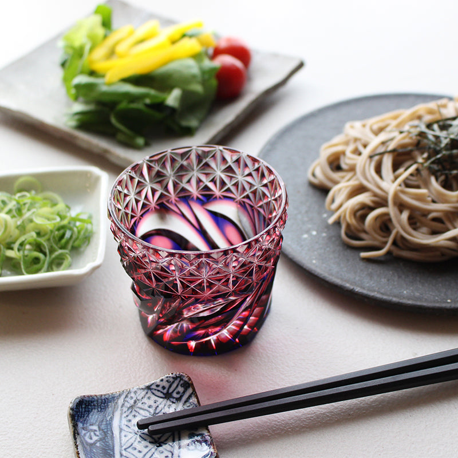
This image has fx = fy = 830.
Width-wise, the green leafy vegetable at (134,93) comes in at 10.3 cm.
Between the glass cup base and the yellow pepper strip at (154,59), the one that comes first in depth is the glass cup base.
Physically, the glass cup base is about 5.8 cm in length.
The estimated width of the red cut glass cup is 8.2 cm.
